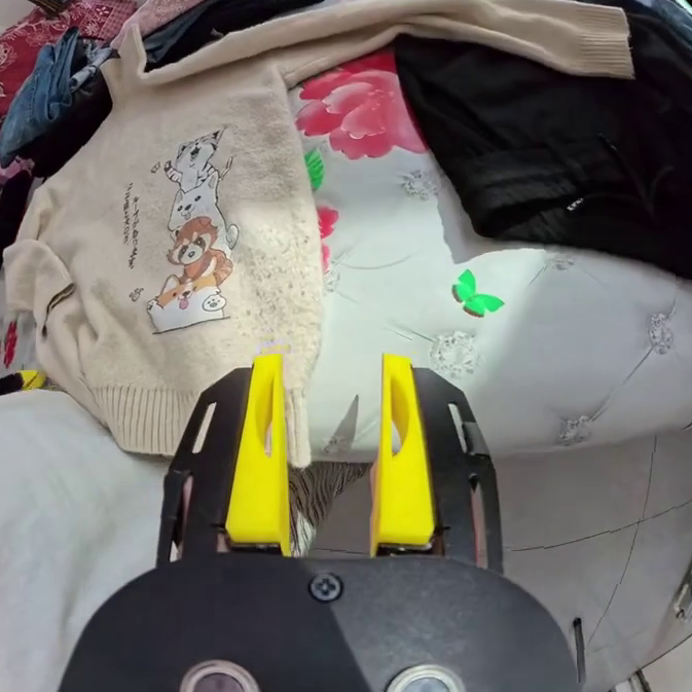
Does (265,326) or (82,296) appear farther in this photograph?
(82,296)

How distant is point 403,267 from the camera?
0.221 meters

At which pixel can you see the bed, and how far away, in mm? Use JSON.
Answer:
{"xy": [540, 333], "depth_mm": 194}

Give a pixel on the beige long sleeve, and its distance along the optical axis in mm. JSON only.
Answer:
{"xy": [170, 271], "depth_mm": 258}

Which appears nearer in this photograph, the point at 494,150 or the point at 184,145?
the point at 494,150

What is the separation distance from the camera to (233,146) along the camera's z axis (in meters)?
0.264

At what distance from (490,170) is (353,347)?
0.605 feet

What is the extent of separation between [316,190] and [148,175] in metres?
0.256

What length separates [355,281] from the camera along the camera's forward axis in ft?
0.751

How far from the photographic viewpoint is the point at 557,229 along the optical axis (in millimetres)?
196

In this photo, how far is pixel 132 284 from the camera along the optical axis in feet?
0.878

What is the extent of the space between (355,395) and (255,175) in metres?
0.232

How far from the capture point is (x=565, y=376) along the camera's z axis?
187 millimetres

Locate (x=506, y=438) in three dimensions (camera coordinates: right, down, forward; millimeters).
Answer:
(126, 69, 199)

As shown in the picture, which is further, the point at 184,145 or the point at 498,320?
the point at 184,145

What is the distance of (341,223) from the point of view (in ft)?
0.783

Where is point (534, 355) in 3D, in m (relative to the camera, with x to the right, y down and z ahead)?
(0.143, 0.005, 0.194)

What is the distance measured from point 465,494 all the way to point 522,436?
0.563 ft

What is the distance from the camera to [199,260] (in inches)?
9.89
